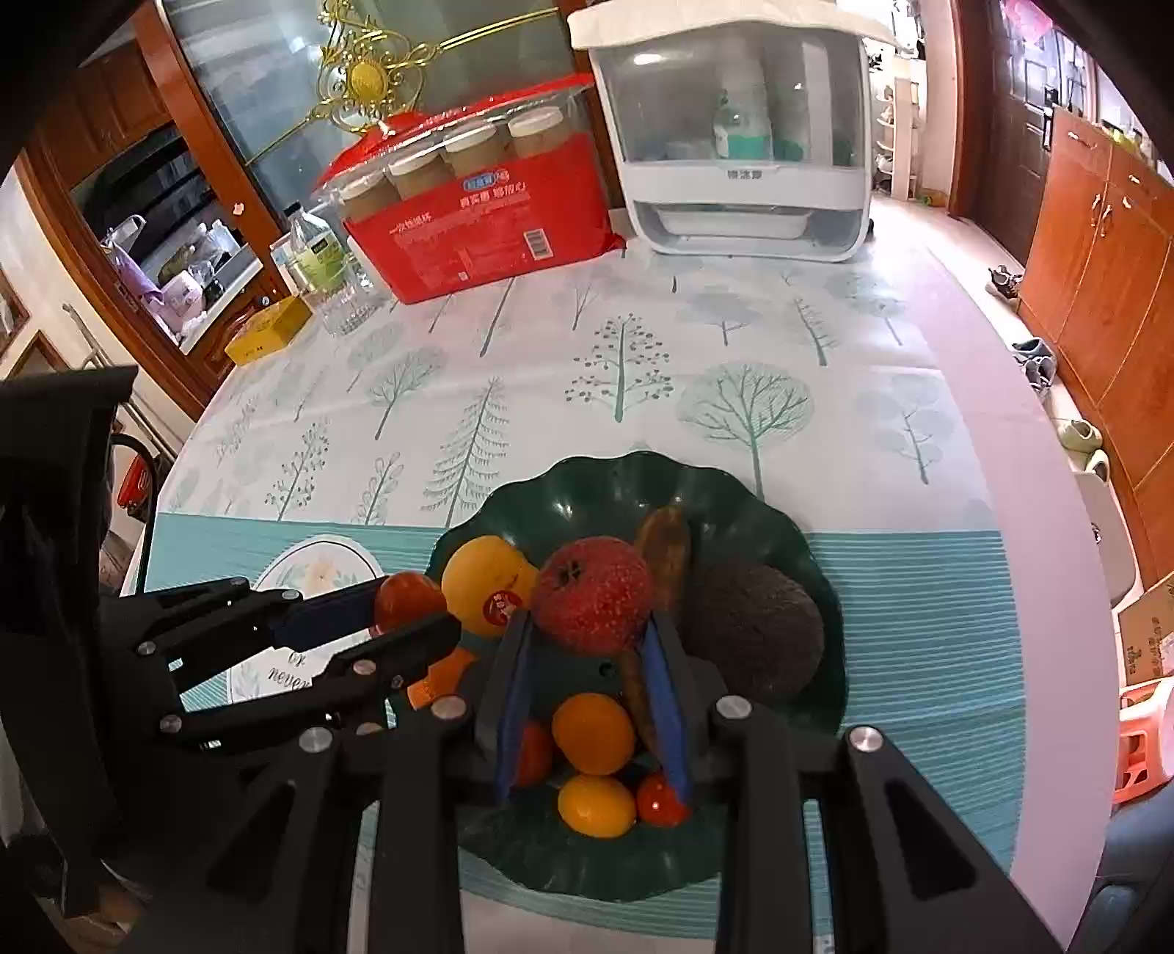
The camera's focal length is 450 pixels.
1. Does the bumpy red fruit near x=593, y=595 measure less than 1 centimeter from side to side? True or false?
False.
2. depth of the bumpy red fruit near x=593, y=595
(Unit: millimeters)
110 millimeters.
